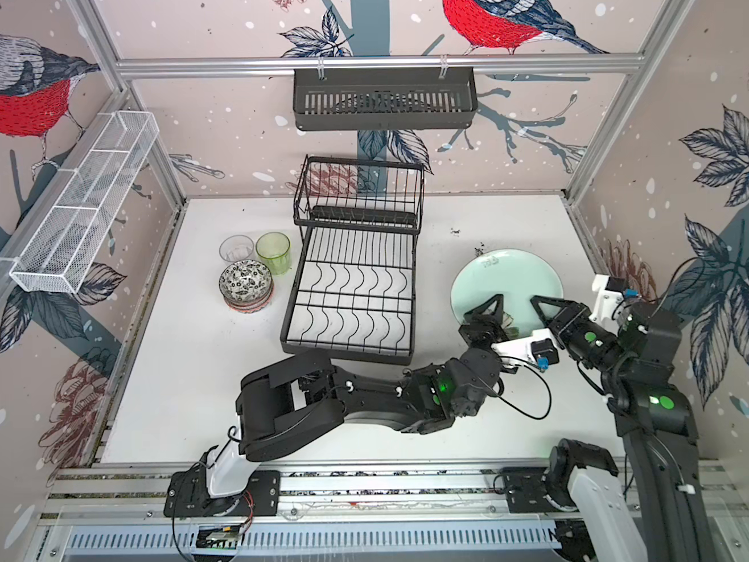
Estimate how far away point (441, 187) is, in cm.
125.8
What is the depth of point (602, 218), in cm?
113.5
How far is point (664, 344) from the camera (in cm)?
53.1
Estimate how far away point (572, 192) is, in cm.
123.9
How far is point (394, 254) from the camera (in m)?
1.065
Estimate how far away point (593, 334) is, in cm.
63.2
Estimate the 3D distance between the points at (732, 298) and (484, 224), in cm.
55.1
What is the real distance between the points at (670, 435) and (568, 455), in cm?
22.1
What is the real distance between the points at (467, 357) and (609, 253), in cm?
74.3
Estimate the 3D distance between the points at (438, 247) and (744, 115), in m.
0.647
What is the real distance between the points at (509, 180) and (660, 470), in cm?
90.0
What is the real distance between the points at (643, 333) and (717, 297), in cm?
37.0
